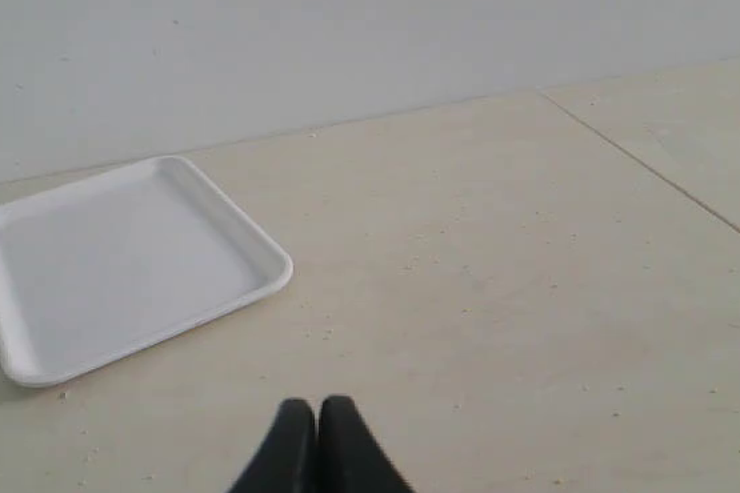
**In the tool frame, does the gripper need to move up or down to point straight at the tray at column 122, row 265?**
Shift down.

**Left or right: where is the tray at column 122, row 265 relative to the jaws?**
I'm going with left.

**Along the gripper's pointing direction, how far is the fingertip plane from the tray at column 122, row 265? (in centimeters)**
Around 37.2 centimeters forward.

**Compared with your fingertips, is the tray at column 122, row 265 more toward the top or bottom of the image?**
The tray at column 122, row 265 is nearer the top of the image than the fingertips.

